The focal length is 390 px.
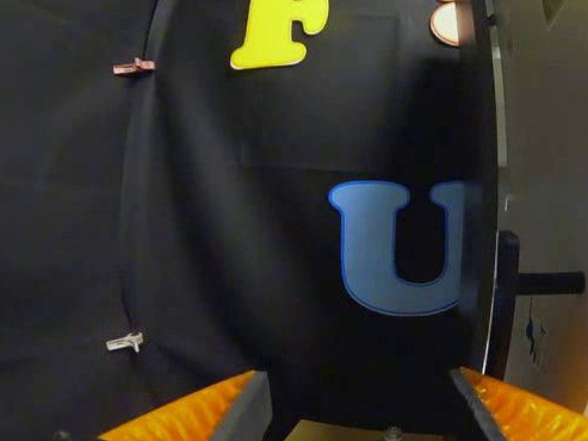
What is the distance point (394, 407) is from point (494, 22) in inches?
35.31

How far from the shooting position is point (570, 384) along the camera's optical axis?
0.115m

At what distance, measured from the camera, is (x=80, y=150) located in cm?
71.8

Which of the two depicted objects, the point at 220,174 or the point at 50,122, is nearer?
the point at 50,122

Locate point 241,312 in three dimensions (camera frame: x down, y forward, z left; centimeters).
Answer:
(24.0, 85.1, 12.5)

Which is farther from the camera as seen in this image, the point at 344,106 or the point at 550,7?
the point at 344,106

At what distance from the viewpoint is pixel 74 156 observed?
2.303ft

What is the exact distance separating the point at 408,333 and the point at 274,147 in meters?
0.549

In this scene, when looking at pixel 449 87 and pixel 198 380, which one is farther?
pixel 198 380

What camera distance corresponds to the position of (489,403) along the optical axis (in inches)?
4.03

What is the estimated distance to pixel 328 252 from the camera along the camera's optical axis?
0.808 meters

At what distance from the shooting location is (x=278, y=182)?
82.8cm

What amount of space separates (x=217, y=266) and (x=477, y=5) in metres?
0.758

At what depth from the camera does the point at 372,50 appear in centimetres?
75.5

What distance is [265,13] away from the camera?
820mm

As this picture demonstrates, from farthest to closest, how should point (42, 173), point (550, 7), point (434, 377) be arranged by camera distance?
point (434, 377), point (42, 173), point (550, 7)

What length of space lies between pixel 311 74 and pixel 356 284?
0.537 metres

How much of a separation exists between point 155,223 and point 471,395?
2.794 feet

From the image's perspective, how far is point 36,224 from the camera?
0.612 m

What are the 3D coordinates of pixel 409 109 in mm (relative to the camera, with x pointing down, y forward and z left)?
(-266, 740, -238)

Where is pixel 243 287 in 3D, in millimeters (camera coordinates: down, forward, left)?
(173, 848, 116)

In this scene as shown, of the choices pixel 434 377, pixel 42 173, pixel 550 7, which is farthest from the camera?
pixel 434 377

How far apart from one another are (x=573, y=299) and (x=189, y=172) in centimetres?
83.2
